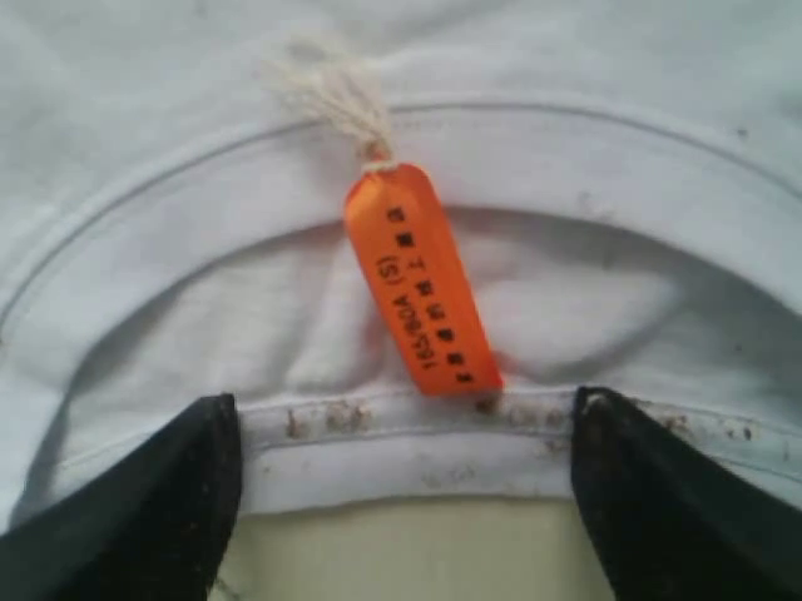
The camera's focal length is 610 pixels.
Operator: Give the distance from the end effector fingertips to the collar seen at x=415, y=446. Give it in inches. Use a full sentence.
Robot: The collar seen at x=415, y=446 is located 0.4in from the end effector's fingertips.
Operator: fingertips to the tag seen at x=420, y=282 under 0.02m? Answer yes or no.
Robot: no
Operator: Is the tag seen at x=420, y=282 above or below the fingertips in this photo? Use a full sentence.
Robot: The tag seen at x=420, y=282 appears above the fingertips in the photo.
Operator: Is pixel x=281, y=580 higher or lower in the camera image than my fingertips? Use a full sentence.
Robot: In the camera image, pixel x=281, y=580 appears lower than the fingertips.
